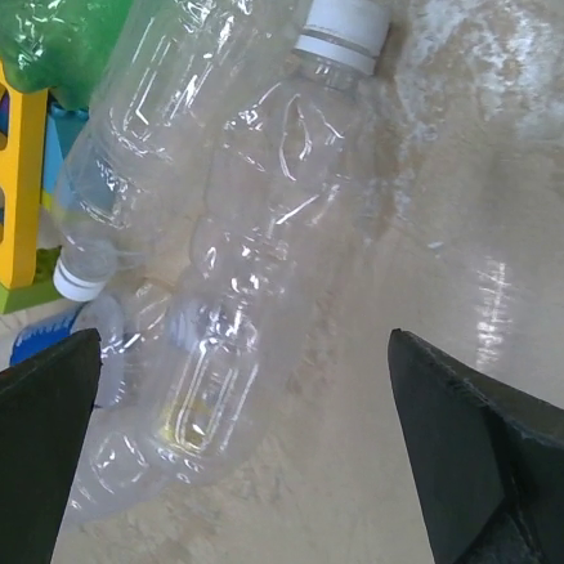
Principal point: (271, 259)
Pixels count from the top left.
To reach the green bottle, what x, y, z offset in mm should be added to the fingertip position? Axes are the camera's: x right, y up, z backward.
(-86, 128, -65)
